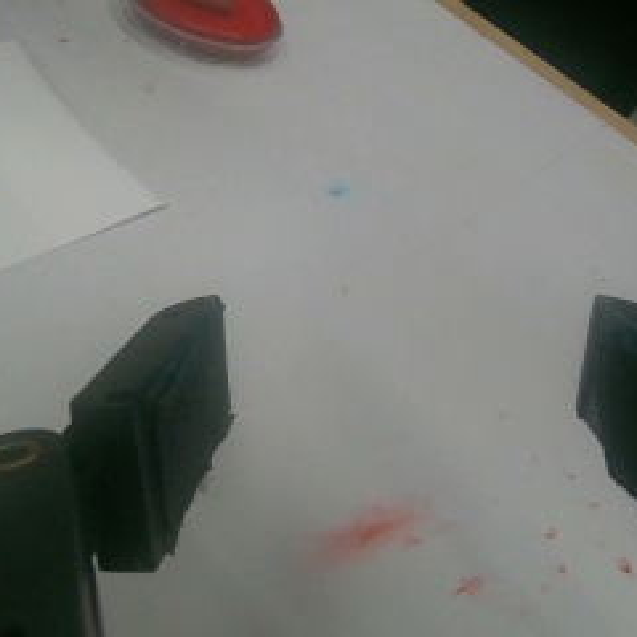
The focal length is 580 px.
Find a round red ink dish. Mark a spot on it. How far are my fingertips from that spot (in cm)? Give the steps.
Where the fingertips would meet: at (405, 351), depth ≈ 11.2 cm
Round red ink dish: at (234, 33), depth ≈ 28.2 cm
Ahead = object depth - fingertip depth = 28.2 - 11.2 = 17.0 cm
Right of the fingertips ≈ -7.0 cm
Down from the fingertips ≈ -14.6 cm
Straight-line distance = √(ahead² + right² + down²) = √(17.0² + (-7.0)² + (-14.6)²) = 23.5 cm
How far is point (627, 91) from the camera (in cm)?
154.7
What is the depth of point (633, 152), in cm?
40.6
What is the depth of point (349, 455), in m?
0.173
